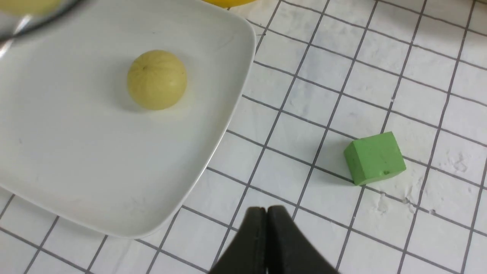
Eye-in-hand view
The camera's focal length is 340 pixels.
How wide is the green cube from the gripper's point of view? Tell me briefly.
I'd put it at 4.5 centimetres.

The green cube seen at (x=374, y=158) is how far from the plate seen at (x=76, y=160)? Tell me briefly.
Roughly 26.6 centimetres in a straight line.

